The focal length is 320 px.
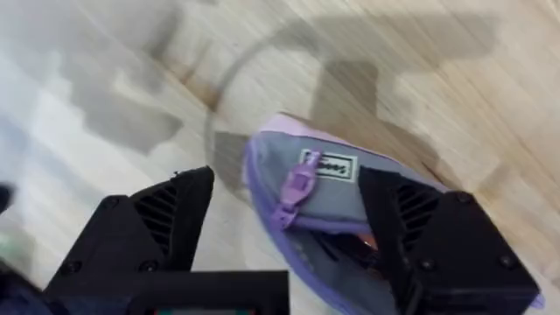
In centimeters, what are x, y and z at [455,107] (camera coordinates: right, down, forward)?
(13.6, -3.6, 25.4)

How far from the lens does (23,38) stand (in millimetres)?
279

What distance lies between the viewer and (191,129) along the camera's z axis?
0.932 feet

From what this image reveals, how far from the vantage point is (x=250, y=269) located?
317mm

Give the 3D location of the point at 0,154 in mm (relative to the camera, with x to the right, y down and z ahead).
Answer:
(-277, 2, 313)

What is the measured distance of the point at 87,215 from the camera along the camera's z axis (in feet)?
1.054

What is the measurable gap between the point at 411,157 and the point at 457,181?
0.145 feet

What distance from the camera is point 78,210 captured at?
32.1cm

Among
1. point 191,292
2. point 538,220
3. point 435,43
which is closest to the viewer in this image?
point 191,292

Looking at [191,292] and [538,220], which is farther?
[538,220]

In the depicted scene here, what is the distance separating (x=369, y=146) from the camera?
0.270 meters

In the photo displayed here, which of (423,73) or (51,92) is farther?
(51,92)

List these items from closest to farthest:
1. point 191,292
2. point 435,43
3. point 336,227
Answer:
point 191,292 < point 336,227 < point 435,43

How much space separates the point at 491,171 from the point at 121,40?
32.8 cm

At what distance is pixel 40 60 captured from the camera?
0.283 meters

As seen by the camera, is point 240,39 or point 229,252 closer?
point 240,39

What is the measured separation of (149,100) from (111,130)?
0.049 metres

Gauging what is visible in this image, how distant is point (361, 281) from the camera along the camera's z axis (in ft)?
0.704

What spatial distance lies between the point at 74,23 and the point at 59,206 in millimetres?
179

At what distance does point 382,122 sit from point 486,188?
0.342ft

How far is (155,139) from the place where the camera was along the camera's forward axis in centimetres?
29.1

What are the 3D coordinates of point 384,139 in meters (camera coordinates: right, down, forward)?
(0.084, -0.011, 0.267)

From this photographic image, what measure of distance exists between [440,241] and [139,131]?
0.265m
